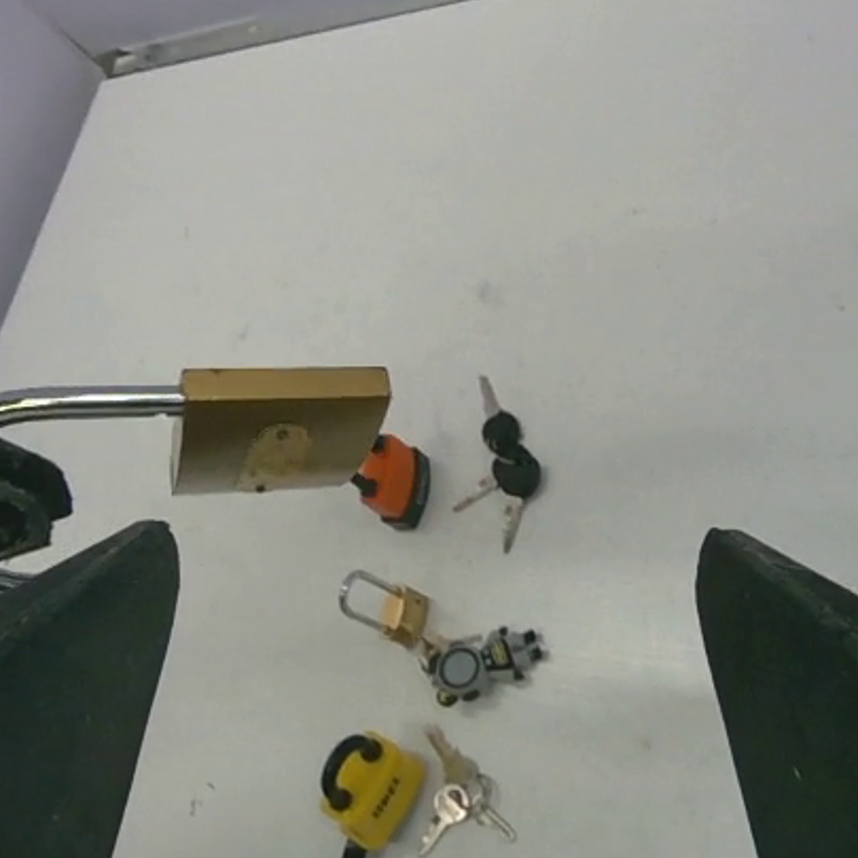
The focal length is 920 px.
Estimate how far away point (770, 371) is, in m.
0.476
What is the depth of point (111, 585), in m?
0.120
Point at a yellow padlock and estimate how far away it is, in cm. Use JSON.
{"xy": [369, 793], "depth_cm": 44.0}
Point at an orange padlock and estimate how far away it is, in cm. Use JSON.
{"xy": [392, 481], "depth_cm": 51.3}
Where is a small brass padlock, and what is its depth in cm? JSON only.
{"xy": [390, 611], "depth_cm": 49.1}
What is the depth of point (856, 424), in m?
0.445
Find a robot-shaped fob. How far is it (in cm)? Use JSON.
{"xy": [486, 664], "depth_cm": 46.5}
